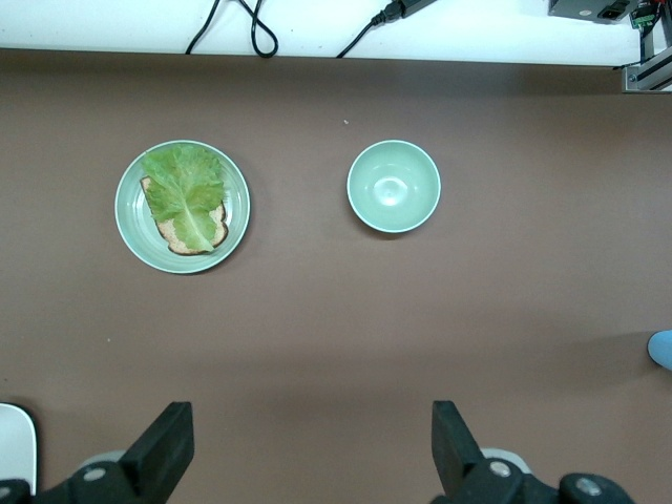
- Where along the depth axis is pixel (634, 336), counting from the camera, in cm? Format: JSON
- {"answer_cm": 64.8}
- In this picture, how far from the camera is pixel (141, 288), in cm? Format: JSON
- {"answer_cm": 62.1}
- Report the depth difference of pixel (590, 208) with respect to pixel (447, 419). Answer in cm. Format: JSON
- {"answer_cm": 52.0}
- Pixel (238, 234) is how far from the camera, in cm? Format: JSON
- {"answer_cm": 61.2}
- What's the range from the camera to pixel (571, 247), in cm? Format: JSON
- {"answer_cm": 64.9}
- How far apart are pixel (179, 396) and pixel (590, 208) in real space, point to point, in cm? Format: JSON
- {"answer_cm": 71.4}
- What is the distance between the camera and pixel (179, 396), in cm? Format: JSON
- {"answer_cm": 61.8}
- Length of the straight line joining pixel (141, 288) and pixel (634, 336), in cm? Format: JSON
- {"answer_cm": 78.3}
